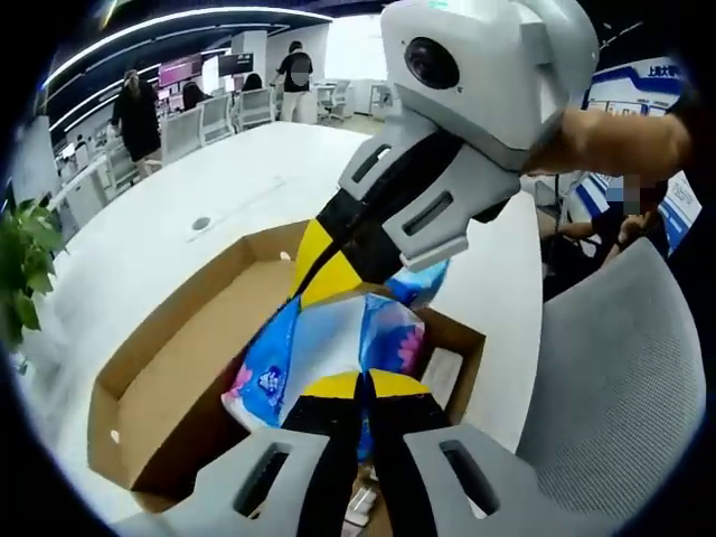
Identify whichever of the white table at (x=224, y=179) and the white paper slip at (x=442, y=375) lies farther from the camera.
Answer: Of the white table at (x=224, y=179) and the white paper slip at (x=442, y=375), the one with the larger depth is the white table.
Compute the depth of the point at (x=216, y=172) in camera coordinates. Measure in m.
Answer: From the lens, the point at (x=216, y=172) is about 0.529 m away.
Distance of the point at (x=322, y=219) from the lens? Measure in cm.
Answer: The depth of the point at (x=322, y=219) is 12.1 cm.
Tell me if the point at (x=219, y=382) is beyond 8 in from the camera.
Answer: Nope
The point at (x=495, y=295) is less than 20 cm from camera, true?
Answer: Nope
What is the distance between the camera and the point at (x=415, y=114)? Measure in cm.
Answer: The distance between the lens and the point at (x=415, y=114) is 10.1 cm.
